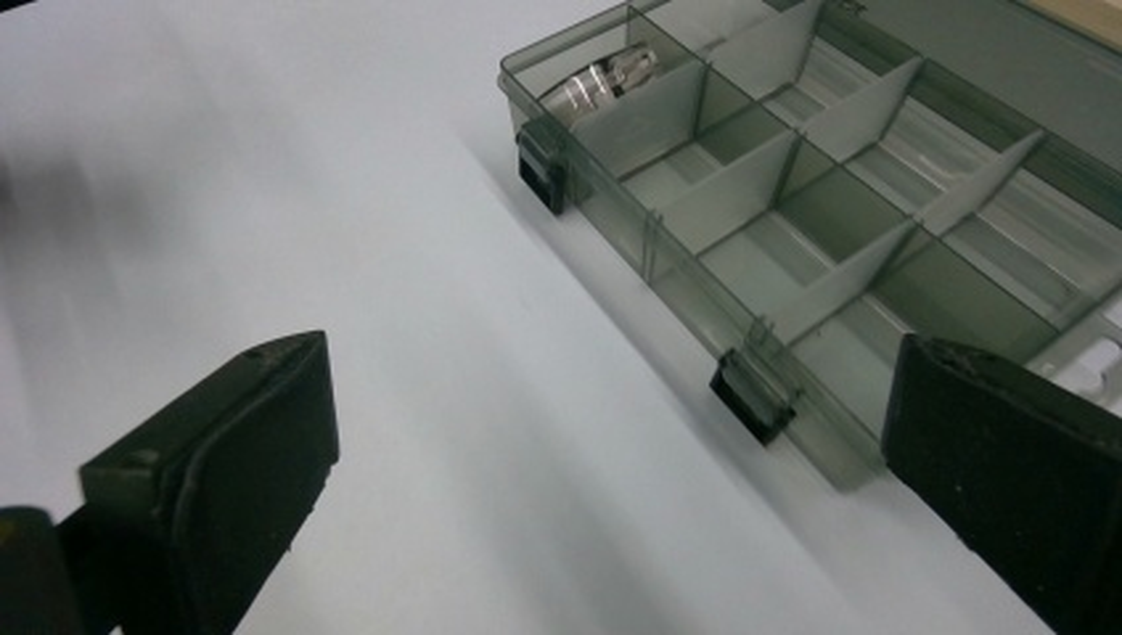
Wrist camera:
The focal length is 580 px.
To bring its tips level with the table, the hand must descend 8.0cm.
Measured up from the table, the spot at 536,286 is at 0.0cm.
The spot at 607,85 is 2.8cm above the table.
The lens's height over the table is 18.2cm.
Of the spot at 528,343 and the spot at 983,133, the spot at 528,343 is lower.
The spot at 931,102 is 2.7cm above the table.
